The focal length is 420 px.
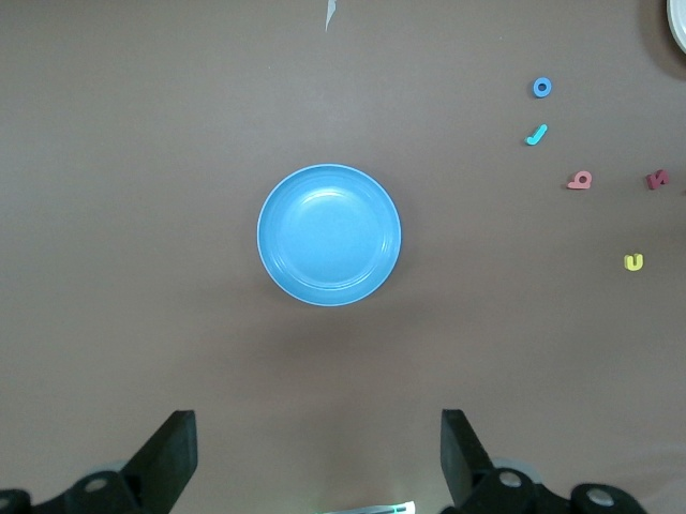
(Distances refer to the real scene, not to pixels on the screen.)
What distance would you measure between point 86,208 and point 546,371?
726mm

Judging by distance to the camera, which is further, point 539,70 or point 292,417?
point 292,417

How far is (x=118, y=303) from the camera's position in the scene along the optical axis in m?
0.605

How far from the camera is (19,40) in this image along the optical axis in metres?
0.531

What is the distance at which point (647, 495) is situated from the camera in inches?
27.69

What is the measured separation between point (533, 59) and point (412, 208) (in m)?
0.256

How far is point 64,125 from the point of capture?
55.3 cm

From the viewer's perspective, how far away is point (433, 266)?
611 millimetres

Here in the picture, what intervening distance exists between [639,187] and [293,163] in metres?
0.502

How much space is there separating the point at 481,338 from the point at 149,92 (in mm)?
589

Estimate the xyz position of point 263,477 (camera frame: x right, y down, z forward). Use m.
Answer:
(-0.135, 0.351, 0.672)

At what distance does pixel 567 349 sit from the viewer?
2.118ft

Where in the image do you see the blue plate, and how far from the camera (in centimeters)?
(329,235), 58.8 centimeters

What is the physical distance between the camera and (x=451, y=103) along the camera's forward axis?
1.854 feet

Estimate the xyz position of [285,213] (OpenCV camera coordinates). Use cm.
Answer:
(-8.4, -6.7, 57.8)

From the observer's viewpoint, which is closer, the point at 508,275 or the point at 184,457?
the point at 184,457

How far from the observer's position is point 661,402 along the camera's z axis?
2.198 ft

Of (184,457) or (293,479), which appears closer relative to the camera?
(184,457)
